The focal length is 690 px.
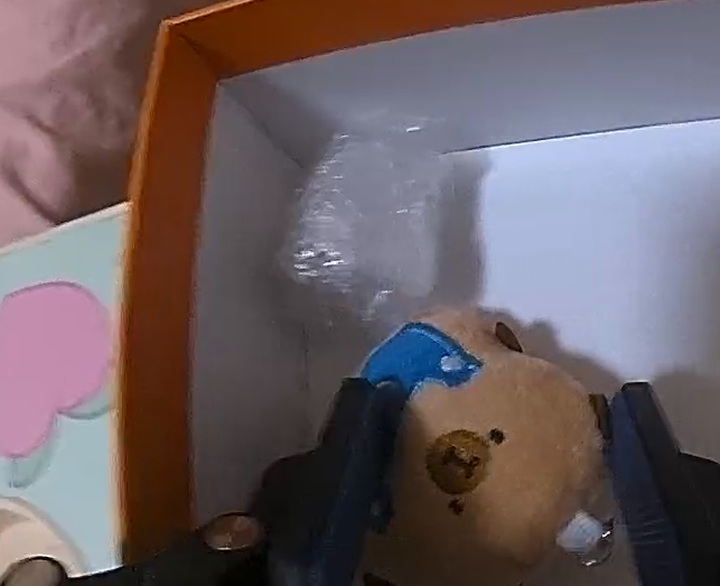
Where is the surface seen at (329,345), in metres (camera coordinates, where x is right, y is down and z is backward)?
(-0.006, 0.011, -0.144)

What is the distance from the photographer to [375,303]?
136mm

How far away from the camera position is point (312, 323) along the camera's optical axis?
0.476 ft

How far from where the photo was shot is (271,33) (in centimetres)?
11.4

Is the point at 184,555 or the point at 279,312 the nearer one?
the point at 184,555

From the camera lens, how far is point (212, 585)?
7.3cm

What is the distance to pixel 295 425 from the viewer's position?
141 millimetres

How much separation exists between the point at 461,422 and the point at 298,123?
7.1 cm

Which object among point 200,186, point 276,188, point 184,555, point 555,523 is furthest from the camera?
point 276,188

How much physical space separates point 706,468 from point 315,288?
82 millimetres

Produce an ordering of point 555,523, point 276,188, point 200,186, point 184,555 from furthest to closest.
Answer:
point 276,188 > point 200,186 > point 555,523 > point 184,555

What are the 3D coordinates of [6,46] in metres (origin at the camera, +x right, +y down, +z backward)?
(-0.224, -0.142, -0.364)

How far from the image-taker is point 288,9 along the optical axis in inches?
4.28

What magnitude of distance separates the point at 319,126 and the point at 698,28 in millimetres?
78

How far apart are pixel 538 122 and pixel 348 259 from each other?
4.7 cm

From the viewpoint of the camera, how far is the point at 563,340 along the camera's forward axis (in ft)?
0.409

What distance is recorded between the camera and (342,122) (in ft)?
0.460

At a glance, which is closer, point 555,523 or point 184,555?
point 184,555

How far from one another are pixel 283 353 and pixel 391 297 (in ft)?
0.085

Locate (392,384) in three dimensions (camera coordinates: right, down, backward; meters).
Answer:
(0.005, 0.015, -0.115)

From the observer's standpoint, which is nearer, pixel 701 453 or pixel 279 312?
pixel 701 453

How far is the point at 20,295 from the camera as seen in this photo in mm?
175
